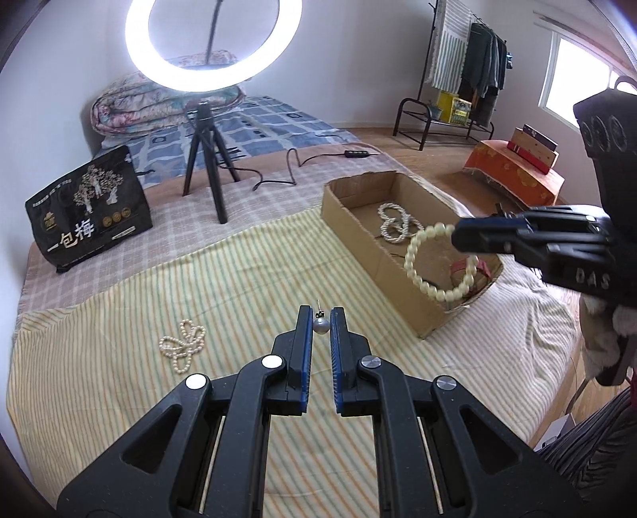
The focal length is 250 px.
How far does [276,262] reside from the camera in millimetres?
321

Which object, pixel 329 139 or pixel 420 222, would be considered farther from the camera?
pixel 329 139

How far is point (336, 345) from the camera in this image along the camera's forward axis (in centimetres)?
9.0

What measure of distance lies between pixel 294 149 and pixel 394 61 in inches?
71.27

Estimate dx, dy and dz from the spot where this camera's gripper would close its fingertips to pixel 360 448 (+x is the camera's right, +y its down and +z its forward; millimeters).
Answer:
(39, 147, 41)

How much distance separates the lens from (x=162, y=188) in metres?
0.437

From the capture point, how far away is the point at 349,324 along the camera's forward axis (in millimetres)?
265

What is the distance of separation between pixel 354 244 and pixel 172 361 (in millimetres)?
266

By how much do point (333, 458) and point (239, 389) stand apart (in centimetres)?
18.0

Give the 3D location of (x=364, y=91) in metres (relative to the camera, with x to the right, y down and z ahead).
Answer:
(0.377, -1.318, 1.693)

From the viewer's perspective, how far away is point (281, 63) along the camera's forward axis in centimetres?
126.3

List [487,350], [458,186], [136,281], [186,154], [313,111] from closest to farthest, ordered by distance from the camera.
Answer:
1. [487,350]
2. [136,281]
3. [186,154]
4. [458,186]
5. [313,111]

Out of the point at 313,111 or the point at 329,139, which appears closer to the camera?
the point at 329,139

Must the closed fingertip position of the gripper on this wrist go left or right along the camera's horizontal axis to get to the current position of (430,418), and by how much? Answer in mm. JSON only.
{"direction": "right", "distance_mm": 35}

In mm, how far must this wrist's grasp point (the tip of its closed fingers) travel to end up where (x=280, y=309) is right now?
152

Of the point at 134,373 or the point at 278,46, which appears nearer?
the point at 134,373

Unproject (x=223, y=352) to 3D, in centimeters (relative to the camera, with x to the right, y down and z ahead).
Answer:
(-10.0, 10.5, 22.7)

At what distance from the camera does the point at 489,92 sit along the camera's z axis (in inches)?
59.64

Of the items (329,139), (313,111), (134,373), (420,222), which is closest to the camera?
(134,373)

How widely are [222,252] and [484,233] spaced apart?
12.17 inches

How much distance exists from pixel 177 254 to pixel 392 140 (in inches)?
74.02

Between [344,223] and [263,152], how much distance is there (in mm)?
420

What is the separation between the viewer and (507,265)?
0.366 m

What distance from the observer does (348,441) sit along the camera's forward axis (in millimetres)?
176

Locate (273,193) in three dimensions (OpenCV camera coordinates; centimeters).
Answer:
(-8.4, -10.8, 44.3)

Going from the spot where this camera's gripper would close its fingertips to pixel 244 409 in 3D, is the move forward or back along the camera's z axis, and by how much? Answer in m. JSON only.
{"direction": "back", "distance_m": 0.075}

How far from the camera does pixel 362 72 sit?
1.549 meters
